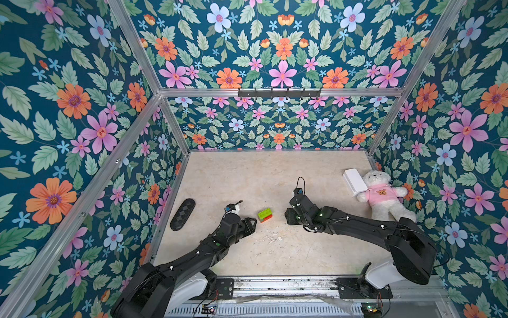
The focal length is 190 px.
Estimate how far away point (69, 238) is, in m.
0.510
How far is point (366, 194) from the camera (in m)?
0.956
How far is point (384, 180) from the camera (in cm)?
97.4
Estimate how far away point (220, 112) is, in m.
1.054
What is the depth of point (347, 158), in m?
1.190
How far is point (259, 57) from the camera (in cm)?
83.5
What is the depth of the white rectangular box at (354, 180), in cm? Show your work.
Edges: (347, 169), (361, 191)
Real size ≈ 13.7 cm
Size in the image = √((361 - 347)² + (191 - 169)²) = 26 px
Distance = focal length × real size / size in the image = 190 × 13.7 / 26 = 100.1 cm
